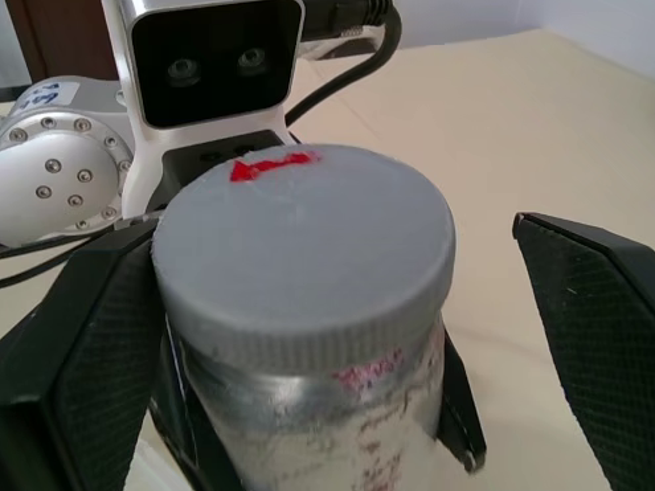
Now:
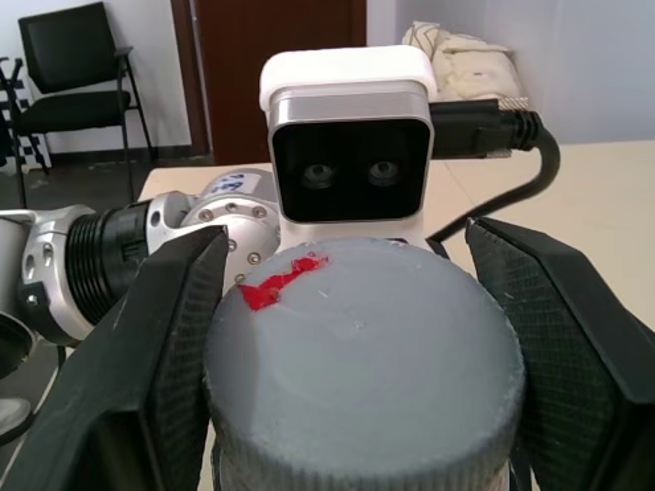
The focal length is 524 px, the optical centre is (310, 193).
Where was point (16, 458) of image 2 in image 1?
on the gripper
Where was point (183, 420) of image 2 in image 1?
on the gripper
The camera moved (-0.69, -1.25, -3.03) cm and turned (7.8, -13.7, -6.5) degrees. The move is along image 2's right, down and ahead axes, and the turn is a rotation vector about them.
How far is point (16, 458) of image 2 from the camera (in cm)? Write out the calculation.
Match in image 1: it moves with the camera, so can't triangulate
Depth ~ 5.6 cm
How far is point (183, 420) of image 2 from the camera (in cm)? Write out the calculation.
Match in image 1: it moves with the camera, so can't triangulate
Depth ~ 6.6 cm
